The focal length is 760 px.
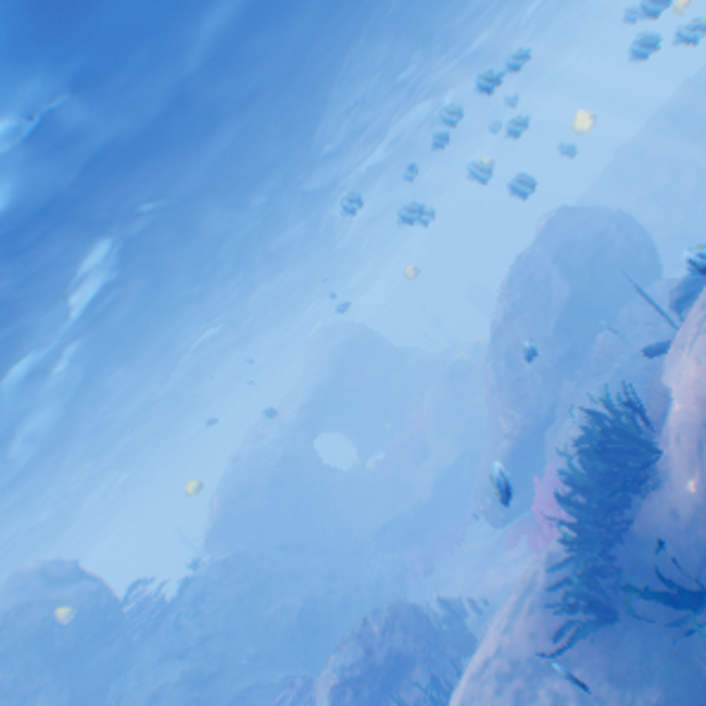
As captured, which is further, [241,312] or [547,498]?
[241,312]

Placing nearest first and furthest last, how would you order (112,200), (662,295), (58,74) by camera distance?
(58,74) < (112,200) < (662,295)

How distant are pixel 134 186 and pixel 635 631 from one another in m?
13.1

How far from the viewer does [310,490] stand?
31.9 m

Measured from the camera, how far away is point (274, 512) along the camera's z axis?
101 feet

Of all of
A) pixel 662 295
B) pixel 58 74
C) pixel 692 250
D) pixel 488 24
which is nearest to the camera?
pixel 692 250

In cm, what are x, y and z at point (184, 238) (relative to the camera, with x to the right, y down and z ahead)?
(-468, -319, 2138)

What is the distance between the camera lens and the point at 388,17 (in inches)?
805

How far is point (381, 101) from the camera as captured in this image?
2567 centimetres

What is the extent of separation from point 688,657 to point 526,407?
12353mm

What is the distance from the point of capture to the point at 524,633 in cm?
1097

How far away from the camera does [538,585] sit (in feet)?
37.5

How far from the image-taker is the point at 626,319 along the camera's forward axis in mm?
21708

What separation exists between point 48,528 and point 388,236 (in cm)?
2640

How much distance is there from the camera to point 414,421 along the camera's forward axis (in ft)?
108

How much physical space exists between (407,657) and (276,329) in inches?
1157

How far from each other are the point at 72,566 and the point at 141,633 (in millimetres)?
2906

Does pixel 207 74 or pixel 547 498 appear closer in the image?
pixel 207 74

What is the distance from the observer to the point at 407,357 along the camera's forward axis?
129 ft

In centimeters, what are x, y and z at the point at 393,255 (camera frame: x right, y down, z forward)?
(319, -749, 5842)

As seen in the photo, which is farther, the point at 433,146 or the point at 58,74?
the point at 433,146

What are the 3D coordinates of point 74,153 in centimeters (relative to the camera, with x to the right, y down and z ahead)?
(-500, -361, 1388)

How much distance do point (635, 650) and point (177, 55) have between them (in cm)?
1222
